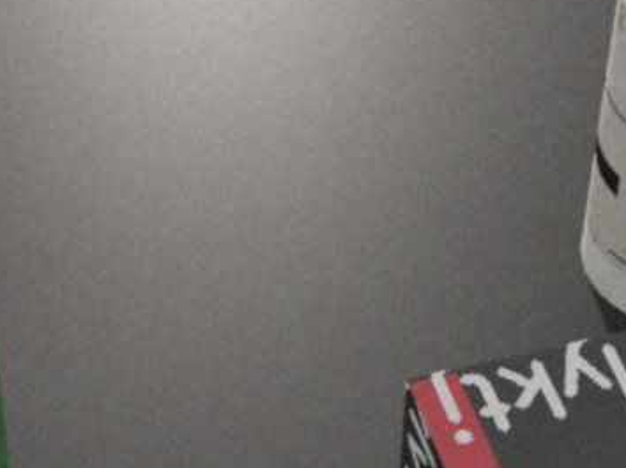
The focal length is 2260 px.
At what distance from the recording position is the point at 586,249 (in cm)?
66.5

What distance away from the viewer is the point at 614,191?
0.633 m

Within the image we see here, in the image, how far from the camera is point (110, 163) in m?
0.696

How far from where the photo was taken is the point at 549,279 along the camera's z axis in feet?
2.182

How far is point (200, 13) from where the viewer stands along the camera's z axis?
748mm
